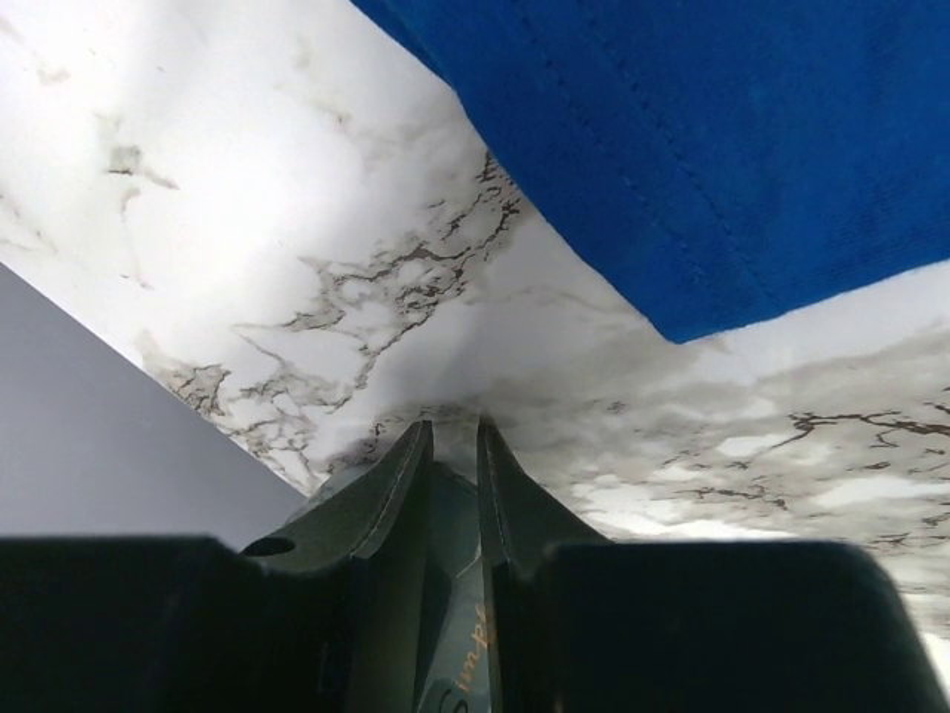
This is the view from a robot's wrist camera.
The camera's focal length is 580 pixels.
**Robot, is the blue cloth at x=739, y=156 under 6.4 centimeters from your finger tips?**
no

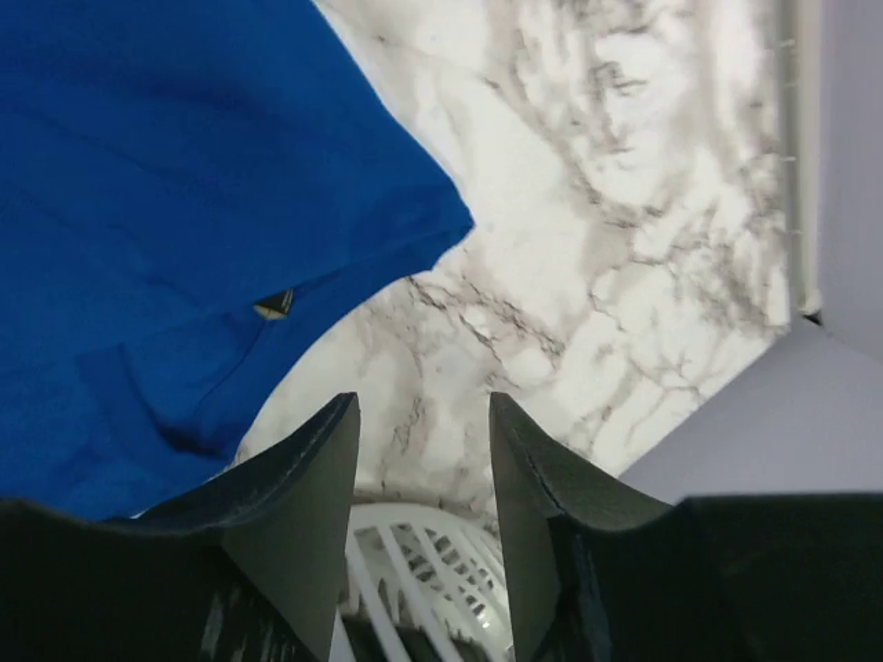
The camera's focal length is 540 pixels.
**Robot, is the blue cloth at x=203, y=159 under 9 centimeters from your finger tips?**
no

